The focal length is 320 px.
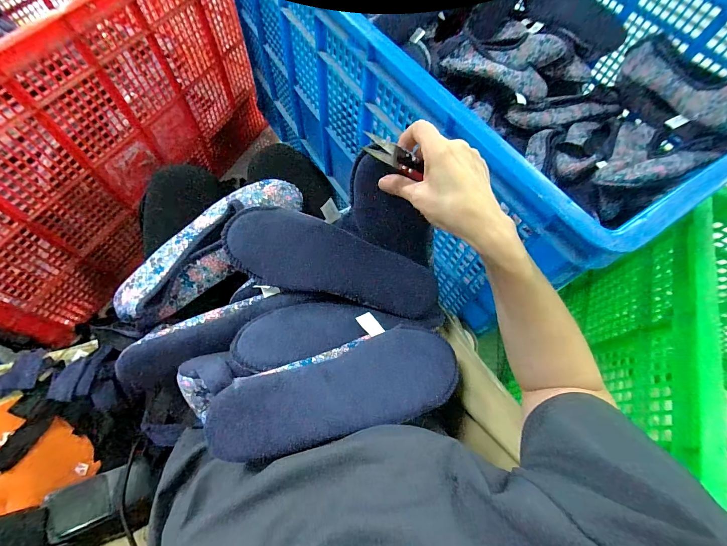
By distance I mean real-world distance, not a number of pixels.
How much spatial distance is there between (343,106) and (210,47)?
1.843ft

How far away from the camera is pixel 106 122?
0.70m

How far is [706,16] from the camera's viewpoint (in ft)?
2.18

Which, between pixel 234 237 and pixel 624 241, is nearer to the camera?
pixel 624 241

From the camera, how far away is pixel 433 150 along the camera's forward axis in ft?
0.94

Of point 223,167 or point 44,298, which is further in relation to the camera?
point 223,167

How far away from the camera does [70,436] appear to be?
414 millimetres

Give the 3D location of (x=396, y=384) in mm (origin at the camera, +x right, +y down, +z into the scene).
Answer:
(34, 113, 329)

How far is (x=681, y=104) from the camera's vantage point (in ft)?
2.14

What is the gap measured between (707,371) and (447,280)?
1.060 ft

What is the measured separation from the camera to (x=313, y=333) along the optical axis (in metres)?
0.36

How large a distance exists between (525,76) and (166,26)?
82.8 cm

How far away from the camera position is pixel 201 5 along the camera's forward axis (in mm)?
794

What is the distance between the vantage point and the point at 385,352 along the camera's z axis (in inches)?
13.69

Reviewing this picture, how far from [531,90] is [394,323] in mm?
707

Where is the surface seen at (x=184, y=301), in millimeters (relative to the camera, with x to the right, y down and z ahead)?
(-223, 35, 402)

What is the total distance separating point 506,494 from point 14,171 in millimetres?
873

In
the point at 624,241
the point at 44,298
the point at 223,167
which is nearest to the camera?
the point at 624,241

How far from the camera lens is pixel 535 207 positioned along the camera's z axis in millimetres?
329

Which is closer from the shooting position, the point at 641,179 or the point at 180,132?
the point at 641,179

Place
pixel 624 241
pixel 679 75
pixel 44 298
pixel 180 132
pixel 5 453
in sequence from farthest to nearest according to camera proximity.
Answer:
pixel 180 132 > pixel 44 298 > pixel 679 75 > pixel 5 453 > pixel 624 241

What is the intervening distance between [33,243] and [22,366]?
1.311 feet

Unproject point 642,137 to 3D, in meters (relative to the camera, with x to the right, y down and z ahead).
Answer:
(0.624, -0.303, 0.727)
